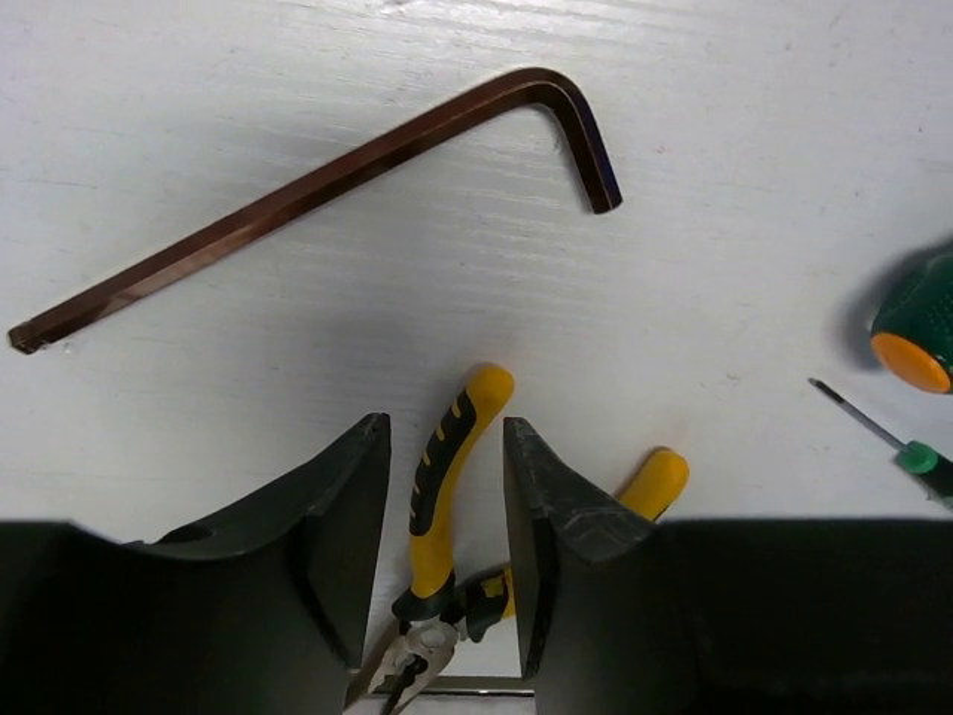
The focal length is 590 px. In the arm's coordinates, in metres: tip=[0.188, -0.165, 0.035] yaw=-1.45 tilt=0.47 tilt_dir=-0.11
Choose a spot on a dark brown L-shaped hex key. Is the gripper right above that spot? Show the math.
Dark brown L-shaped hex key: at (533, 85)
Spot straight below the gripper: (438, 387)
Offset right in the picture ≈ 0.024 m
Offset up in the picture ≈ 0.080 m
Picture right, in the arm's axes = (cos(yaw), sin(yaw)) = (cos(-1.45), sin(-1.45)) = (0.121, -0.993)
Picture up, in the arm's axes = (-sin(yaw), cos(yaw)) = (0.993, 0.121)
Move = offset right · picture right + offset up · picture up = 0.024 · (0.121, -0.993) + 0.080 · (0.993, 0.121) = (0.082, -0.014) m
New position = tip + move = (0.188, -0.165) + (0.082, -0.014) = (0.270, -0.179) m
Length of the move = √(0.082² + (-0.014)²) = 0.083 m
Lined up (within 0.02 m)? 0.083 ≥ 0.02, so no
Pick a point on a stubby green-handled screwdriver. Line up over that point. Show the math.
Stubby green-handled screwdriver: at (918, 458)
Spot straight below the gripper: (438, 387)
Offset right in the picture ≈ 0.159 m
Offset up in the picture ≈ -0.030 m
Picture right, in the arm's axes = (cos(yaw), sin(yaw)) = (cos(-1.45), sin(-1.45)) = (0.121, -0.993)
Picture up, in the arm's axes = (-sin(yaw), cos(yaw)) = (0.993, 0.121)
Move = offset right · picture right + offset up · picture up = 0.159 · (0.121, -0.993) + (-0.030) · (0.993, 0.121) = (-0.011, -0.162) m
New position = tip + move = (0.188, -0.165) + (-0.011, -0.162) = (0.177, -0.327) m
Length of the move = √((-0.011)² + (-0.162)²) = 0.162 m
Lined up already (within 0.02 m)? 0.162 ≥ 0.02, so no
